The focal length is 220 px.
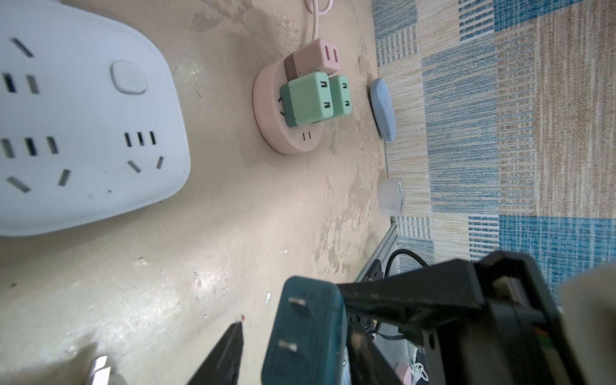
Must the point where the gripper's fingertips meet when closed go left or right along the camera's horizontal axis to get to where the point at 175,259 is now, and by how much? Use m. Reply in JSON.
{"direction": "left", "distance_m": 0.092}

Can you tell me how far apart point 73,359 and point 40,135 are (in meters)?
0.117

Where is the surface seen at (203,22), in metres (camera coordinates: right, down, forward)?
(-0.081, -0.135, 0.190)

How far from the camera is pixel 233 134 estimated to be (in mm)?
211

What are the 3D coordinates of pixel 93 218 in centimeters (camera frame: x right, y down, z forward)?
(-10.2, 1.6, 10.9)

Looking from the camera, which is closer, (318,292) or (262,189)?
(318,292)

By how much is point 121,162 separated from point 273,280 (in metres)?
0.188

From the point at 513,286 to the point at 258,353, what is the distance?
0.226m

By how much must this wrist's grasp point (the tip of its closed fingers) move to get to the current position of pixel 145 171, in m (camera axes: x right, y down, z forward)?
(-0.087, -0.059, 0.033)

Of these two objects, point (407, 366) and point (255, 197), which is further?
point (407, 366)

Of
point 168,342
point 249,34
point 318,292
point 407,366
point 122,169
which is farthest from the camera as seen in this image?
point 407,366

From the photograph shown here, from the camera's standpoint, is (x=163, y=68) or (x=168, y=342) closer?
(x=163, y=68)

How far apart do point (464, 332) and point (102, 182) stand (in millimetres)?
191

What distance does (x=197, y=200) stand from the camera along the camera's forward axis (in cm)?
18.1

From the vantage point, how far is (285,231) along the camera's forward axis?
0.267 m

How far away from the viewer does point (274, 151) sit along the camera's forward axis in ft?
0.840

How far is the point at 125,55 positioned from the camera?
121mm

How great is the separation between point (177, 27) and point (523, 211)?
29.11 inches

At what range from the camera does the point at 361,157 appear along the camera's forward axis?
0.475m

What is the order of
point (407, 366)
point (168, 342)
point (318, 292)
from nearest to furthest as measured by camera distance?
point (318, 292), point (168, 342), point (407, 366)

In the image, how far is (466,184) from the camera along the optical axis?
56.5 centimetres

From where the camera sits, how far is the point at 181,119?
0.144 meters

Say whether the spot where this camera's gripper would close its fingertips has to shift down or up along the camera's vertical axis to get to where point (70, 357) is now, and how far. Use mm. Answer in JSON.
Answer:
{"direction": "down", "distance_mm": 40}

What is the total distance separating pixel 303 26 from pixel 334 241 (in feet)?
1.033

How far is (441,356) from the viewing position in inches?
4.41

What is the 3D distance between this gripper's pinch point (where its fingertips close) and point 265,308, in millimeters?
166

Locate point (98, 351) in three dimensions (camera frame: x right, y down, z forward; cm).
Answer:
(-11.9, 9.4, 13.0)
